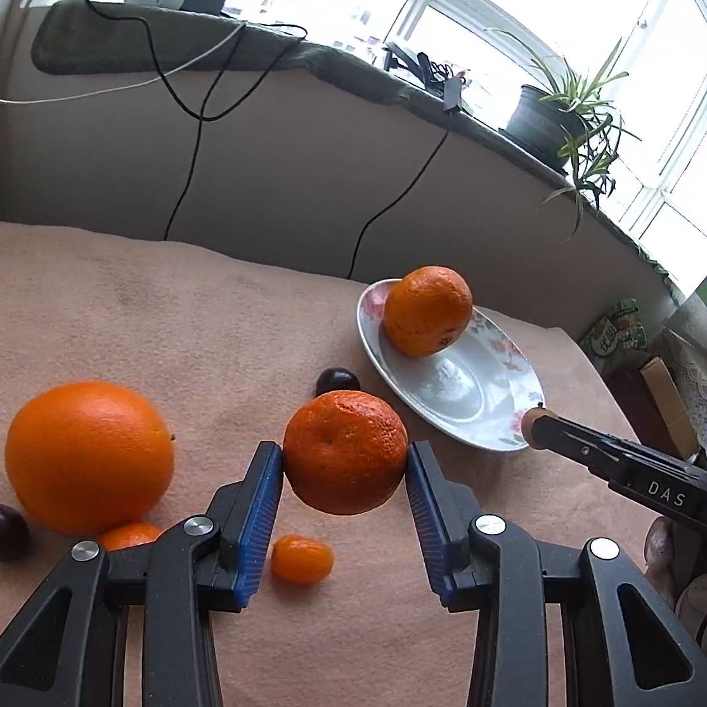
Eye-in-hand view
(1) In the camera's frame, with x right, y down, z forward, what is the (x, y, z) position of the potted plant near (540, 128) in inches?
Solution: (12.6, -14.3, 19.7)
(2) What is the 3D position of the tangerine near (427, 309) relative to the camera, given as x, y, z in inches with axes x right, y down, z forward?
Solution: (2.3, -1.2, 10.7)
